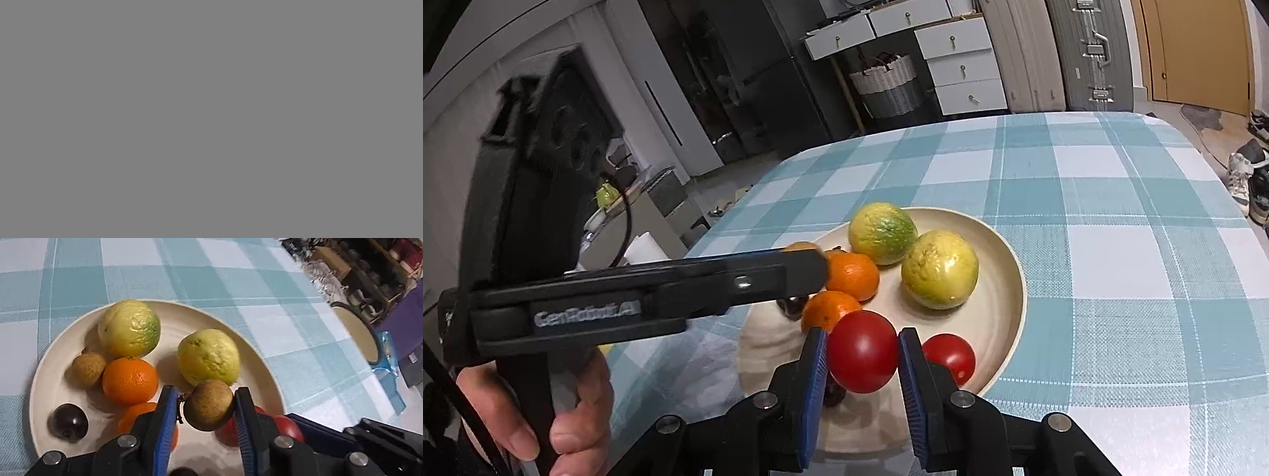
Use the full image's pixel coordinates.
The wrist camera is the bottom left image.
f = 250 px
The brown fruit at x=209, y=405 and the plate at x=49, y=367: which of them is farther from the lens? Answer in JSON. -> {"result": "plate"}
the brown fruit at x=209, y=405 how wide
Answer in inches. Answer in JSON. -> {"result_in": 0.9}
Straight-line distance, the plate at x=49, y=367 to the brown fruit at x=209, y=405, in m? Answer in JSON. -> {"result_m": 0.126}
